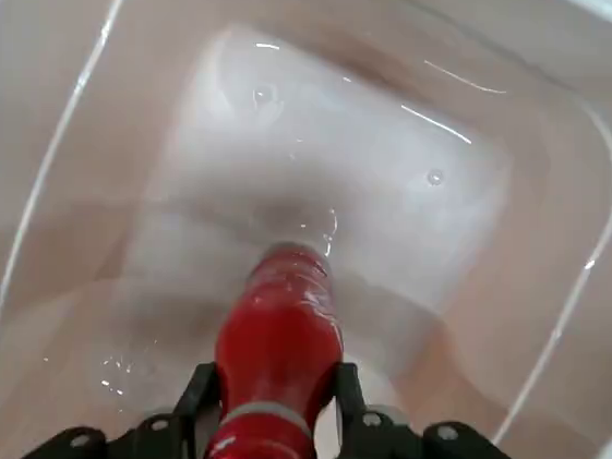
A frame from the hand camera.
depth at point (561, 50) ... 0.12 metres
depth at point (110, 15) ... 0.15 metres
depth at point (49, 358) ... 0.24 metres
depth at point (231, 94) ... 0.25 metres
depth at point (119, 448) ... 0.10 metres
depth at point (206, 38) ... 0.24 metres
